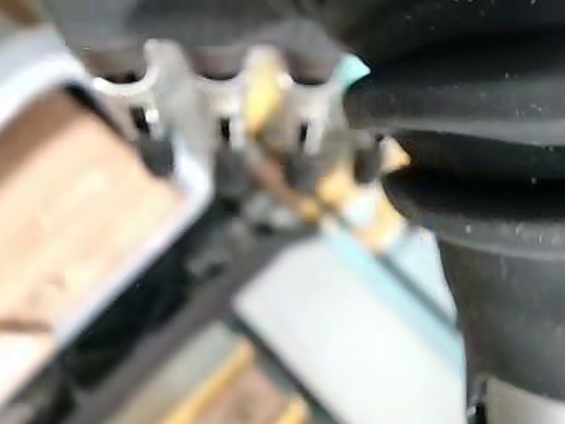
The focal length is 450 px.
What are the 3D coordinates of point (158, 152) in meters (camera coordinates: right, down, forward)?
(-0.052, -0.024, 0.189)

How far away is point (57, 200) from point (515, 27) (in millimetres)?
460

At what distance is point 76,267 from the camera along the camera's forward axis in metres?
0.585

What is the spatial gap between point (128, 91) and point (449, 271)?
111mm

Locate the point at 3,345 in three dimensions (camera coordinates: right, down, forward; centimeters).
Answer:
(-37.8, 18.0, 56.5)

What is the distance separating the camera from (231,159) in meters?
0.209

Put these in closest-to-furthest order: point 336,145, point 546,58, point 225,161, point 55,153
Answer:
1. point 546,58
2. point 336,145
3. point 225,161
4. point 55,153

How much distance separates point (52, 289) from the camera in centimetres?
56.9

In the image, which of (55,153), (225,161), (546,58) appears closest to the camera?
(546,58)

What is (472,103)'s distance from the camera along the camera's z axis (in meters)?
0.056

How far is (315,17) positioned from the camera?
81 millimetres

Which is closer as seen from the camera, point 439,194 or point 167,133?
point 439,194

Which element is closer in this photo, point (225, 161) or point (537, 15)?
point (537, 15)

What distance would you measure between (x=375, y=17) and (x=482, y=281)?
0.137 feet

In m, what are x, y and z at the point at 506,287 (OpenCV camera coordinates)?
(0.033, 0.011, 0.069)

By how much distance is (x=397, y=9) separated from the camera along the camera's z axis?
0.212 feet

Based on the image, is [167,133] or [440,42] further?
[167,133]

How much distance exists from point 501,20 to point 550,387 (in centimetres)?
5.2

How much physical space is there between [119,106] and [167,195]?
0.481 meters

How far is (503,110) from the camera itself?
0.054 meters

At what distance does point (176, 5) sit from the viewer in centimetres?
10.6

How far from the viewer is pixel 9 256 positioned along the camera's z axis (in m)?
0.442
